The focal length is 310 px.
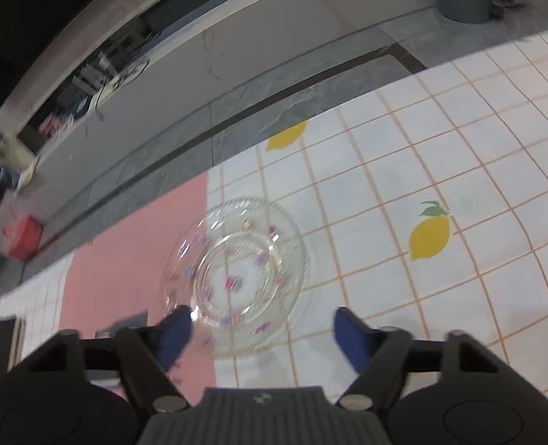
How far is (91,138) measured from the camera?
131.2 centimetres

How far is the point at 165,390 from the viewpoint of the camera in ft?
0.193

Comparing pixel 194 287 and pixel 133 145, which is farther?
pixel 133 145

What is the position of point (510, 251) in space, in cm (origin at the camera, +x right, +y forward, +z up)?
(17.7, 18.8, -1.9)

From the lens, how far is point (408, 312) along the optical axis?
0.206 metres

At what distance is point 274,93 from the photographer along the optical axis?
113.9 centimetres

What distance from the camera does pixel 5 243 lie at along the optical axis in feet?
5.068

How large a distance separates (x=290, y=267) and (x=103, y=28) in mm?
1509

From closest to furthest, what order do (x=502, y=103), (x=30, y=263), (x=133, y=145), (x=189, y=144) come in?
(x=502, y=103), (x=189, y=144), (x=133, y=145), (x=30, y=263)

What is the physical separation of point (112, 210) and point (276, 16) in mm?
1067

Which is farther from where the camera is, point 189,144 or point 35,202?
point 35,202

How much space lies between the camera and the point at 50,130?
145.7cm

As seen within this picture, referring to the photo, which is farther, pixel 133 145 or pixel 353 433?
pixel 133 145

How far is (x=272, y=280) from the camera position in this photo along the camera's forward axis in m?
0.266

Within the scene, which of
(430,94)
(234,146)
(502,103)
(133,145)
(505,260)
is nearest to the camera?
(505,260)

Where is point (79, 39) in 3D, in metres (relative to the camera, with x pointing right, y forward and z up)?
(-0.912, 1.118, 0.889)

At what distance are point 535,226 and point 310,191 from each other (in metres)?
0.206

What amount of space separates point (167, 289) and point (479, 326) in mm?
293

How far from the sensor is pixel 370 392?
0.059 meters

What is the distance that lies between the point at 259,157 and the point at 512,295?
0.286 metres

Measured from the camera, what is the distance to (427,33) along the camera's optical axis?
0.952 m

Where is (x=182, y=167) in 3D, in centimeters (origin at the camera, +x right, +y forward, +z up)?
(-35.0, 117.0, 21.2)

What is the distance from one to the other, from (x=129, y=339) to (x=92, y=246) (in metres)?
0.434
